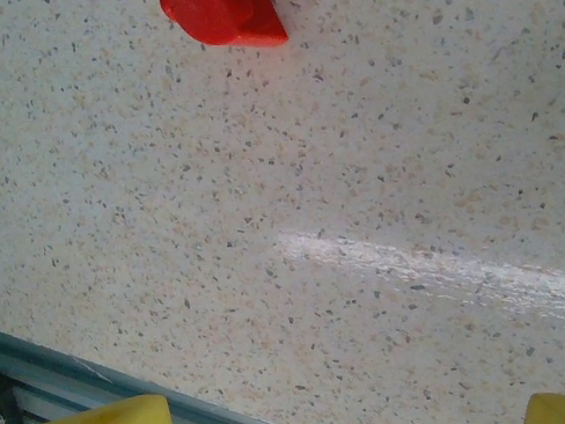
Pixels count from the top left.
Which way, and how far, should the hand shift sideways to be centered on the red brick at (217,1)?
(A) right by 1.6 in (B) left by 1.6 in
(B)

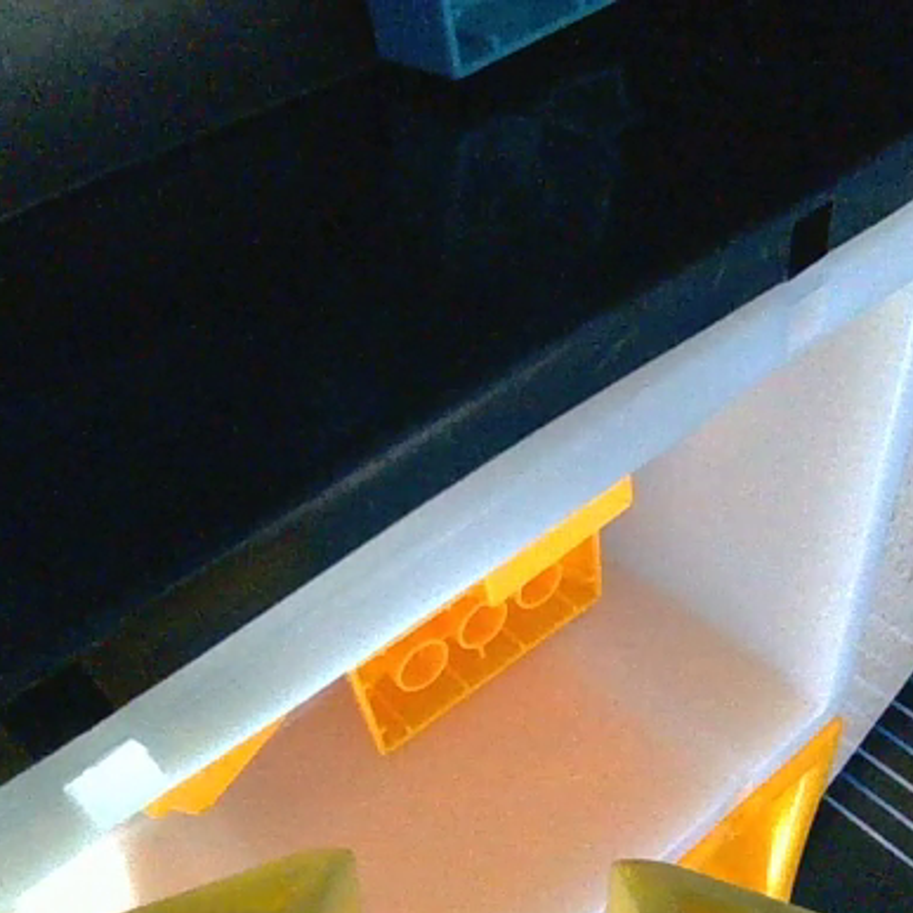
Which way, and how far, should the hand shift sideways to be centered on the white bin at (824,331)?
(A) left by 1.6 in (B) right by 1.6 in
(B)

